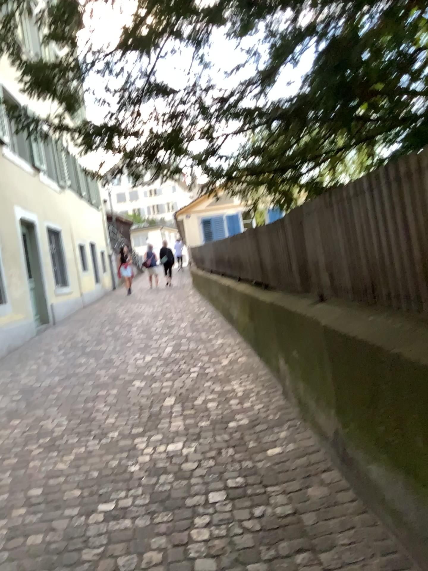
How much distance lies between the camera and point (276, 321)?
3.71 metres

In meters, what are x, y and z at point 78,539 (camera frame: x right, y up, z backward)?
(-0.63, -1.21, -2.20)

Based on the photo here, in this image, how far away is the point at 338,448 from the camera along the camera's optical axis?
8.27 ft

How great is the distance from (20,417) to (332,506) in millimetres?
2714

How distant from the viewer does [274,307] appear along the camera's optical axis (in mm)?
3736

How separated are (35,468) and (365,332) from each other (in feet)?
7.53

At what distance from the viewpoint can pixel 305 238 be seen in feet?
10.1

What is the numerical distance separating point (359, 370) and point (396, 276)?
1.52 ft

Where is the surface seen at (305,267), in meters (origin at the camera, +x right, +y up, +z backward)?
(0.61, 0.08, -3.14)

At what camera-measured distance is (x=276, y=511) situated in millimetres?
2369

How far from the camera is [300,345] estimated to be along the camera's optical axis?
3053mm

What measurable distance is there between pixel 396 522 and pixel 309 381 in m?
1.11

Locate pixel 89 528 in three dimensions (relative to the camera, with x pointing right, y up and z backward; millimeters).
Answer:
(-603, -1214, -2309)

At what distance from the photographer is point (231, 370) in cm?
450

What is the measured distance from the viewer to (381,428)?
1.89m

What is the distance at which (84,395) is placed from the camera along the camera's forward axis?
4.23m
